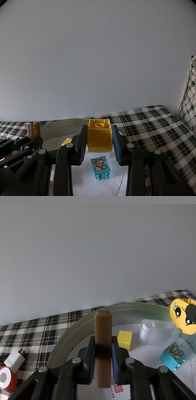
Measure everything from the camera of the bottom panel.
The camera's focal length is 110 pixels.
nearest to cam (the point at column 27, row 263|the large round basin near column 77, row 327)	The large round basin near column 77, row 327.
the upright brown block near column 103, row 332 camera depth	3.9 inches.
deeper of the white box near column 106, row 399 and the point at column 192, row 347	The point at column 192, row 347.
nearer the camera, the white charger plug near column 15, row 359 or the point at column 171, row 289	The white charger plug near column 15, row 359.
